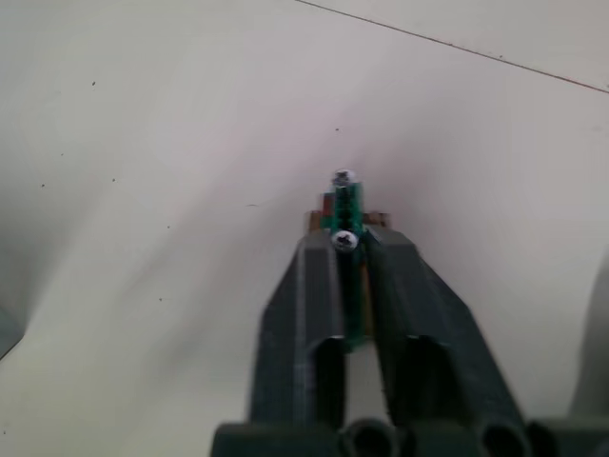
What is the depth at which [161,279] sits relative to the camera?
0.385 ft

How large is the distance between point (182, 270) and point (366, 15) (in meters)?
0.135

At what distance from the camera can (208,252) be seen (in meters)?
0.119

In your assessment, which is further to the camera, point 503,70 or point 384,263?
point 503,70

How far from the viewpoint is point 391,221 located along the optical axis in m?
0.114

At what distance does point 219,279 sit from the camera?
0.374 feet

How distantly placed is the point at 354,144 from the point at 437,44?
0.210 feet

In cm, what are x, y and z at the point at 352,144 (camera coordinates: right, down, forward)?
(1.6, -2.9, 13.0)

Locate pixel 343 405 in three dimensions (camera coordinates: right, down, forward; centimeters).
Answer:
(0.7, 3.4, 7.2)

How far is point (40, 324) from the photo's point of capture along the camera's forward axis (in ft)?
0.382

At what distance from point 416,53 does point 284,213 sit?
3.51 inches

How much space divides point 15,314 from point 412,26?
184 millimetres

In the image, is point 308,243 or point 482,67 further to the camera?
point 482,67

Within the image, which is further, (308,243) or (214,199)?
(214,199)

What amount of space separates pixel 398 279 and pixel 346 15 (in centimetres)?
14.3

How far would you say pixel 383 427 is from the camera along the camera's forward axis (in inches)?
2.47

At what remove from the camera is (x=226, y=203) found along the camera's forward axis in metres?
0.127

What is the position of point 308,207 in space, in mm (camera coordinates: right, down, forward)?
(1, -7, 122)

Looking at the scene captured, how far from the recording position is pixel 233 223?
0.123m

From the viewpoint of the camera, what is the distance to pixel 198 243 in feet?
0.399

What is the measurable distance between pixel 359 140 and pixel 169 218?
0.071 m
